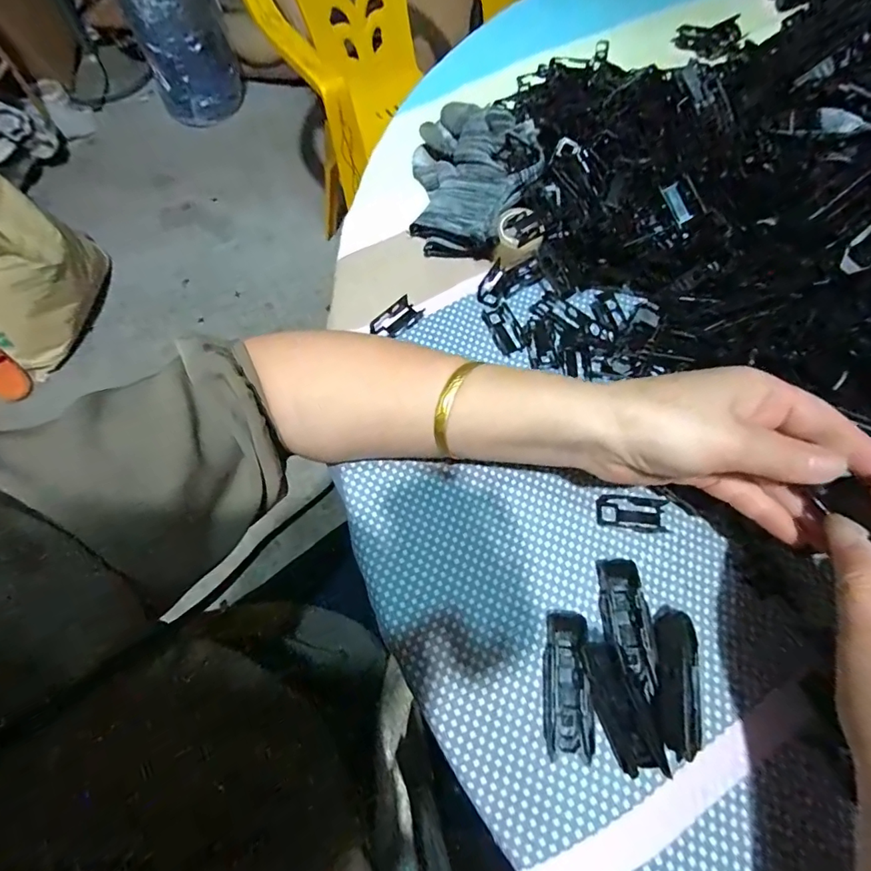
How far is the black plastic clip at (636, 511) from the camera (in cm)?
28.2
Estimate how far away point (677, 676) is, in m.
0.238
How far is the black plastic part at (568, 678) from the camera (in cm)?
24.3
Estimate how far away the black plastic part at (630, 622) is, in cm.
25.2
